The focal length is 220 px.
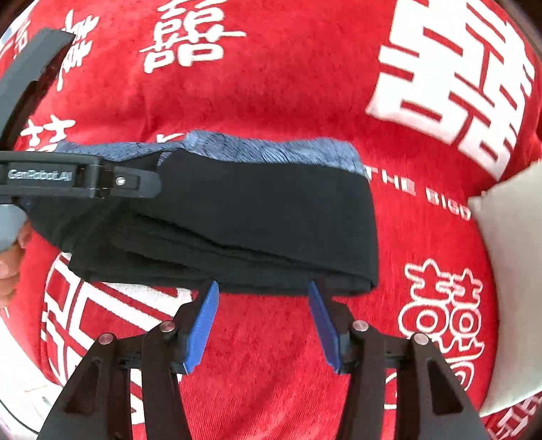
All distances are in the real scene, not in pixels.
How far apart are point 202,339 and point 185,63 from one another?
337mm

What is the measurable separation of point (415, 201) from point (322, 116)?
0.181 m

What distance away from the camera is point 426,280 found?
0.643ft

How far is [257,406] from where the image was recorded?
129mm

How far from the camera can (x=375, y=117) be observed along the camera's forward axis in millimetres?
263

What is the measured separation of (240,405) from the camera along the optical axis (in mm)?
129

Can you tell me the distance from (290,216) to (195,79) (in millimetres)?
260

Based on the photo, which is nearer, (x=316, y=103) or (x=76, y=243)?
(x=76, y=243)

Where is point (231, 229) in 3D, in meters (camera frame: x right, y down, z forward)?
(-0.030, 0.007, 0.164)

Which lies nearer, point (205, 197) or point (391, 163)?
point (205, 197)

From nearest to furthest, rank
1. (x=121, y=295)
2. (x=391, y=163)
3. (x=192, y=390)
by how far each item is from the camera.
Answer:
(x=192, y=390)
(x=121, y=295)
(x=391, y=163)

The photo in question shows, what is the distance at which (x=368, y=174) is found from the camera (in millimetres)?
279

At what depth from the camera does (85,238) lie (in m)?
0.185

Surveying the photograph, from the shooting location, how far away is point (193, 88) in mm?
278

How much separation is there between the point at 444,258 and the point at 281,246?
0.741 feet

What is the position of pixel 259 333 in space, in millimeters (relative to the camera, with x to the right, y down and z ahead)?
(-9, 95, 165)

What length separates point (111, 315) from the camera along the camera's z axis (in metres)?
0.161

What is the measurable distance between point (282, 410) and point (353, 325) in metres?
0.131

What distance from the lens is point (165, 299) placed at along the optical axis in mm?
175

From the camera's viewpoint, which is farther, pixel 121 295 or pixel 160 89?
pixel 160 89

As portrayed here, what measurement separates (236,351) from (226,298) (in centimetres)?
4.9

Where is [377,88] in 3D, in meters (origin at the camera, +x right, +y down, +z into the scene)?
(0.143, -0.176, 0.227)

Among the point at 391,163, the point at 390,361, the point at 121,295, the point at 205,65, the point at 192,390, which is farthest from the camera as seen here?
the point at 391,163
